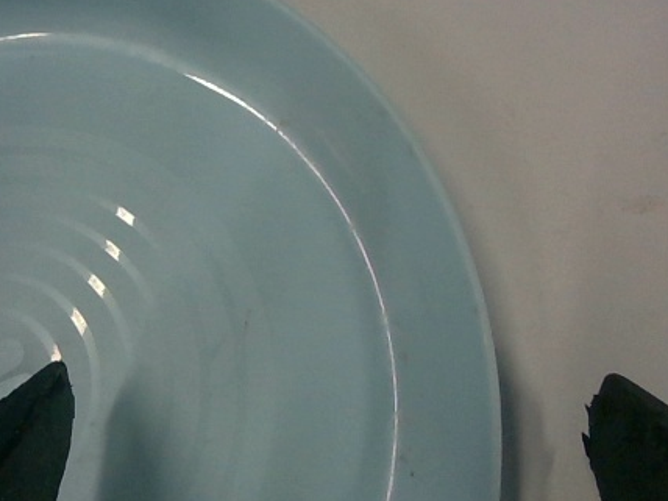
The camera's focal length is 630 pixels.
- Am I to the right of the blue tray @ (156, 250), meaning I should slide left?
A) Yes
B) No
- A
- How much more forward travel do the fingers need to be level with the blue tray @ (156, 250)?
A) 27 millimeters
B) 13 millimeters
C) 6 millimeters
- A
